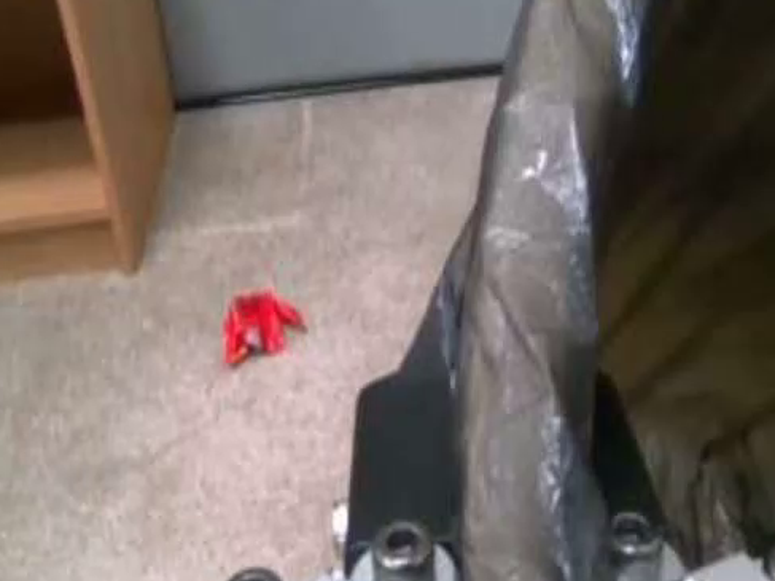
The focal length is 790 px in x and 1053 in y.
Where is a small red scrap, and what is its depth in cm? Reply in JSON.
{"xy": [257, 322], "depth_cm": 83.1}
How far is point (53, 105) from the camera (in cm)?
107.8
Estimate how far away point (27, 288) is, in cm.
92.7
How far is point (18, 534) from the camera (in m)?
0.692
